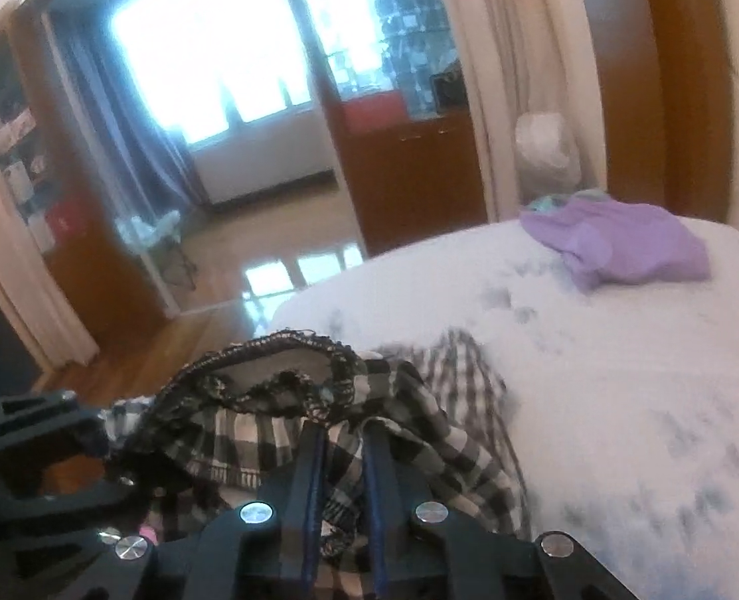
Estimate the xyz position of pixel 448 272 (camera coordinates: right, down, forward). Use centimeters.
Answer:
(12.7, -4.5, 65.1)

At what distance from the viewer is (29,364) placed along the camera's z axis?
1971mm

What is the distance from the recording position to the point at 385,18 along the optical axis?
1545 mm

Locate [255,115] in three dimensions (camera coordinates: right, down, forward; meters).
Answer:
(-0.911, -1.533, 3.044)

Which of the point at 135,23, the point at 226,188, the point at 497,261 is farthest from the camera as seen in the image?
the point at 226,188

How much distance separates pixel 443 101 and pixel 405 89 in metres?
0.197

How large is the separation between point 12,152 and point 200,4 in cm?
184.1

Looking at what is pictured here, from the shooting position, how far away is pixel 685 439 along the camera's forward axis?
304 millimetres

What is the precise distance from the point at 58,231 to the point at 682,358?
2.794 metres

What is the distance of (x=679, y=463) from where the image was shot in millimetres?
286

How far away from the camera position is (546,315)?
51.0 centimetres

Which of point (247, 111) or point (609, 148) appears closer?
point (609, 148)

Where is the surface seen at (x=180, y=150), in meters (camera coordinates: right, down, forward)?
(-1.619, -1.322, 3.121)

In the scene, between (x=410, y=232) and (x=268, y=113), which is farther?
(x=268, y=113)

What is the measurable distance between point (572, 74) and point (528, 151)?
34.7cm

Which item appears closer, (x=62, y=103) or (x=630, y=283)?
(x=630, y=283)

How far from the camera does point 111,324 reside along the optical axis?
2288mm

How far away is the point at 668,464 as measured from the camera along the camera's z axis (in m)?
0.291

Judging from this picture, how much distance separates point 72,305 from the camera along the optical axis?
7.026ft

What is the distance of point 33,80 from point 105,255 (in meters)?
1.216

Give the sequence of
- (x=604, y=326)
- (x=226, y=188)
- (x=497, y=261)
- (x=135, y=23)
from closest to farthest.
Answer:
(x=604, y=326) → (x=497, y=261) → (x=135, y=23) → (x=226, y=188)

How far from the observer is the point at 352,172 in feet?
4.802

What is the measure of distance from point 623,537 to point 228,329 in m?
2.031
